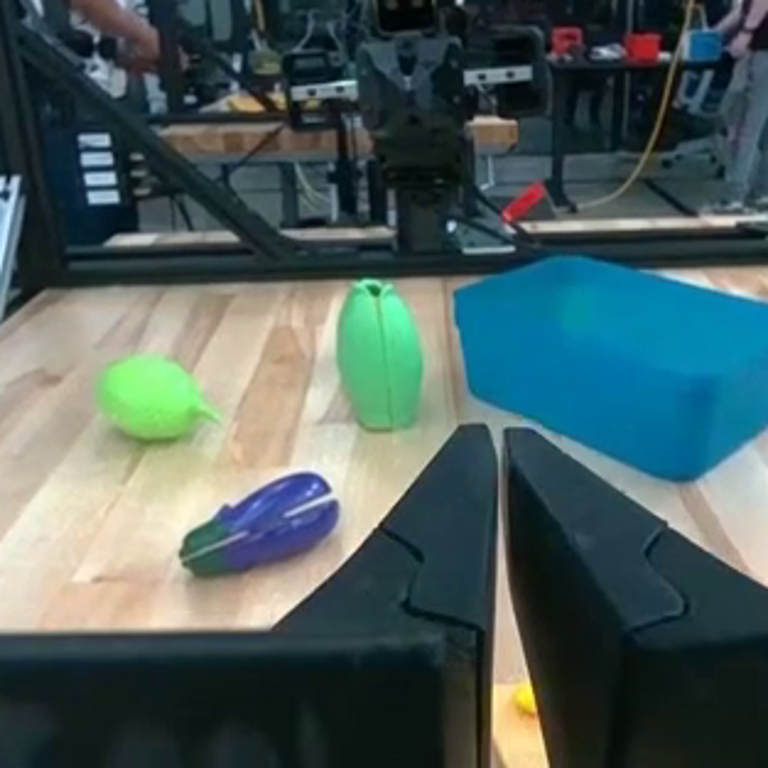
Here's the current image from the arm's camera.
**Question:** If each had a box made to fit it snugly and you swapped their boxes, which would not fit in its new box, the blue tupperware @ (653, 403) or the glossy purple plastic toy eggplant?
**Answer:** the blue tupperware

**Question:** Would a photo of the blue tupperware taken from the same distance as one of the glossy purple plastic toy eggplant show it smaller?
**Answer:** no

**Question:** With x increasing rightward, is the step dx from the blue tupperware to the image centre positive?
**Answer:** no

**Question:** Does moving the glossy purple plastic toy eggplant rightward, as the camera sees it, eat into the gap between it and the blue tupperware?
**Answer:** yes

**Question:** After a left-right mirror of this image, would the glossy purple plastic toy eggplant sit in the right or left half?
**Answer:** right

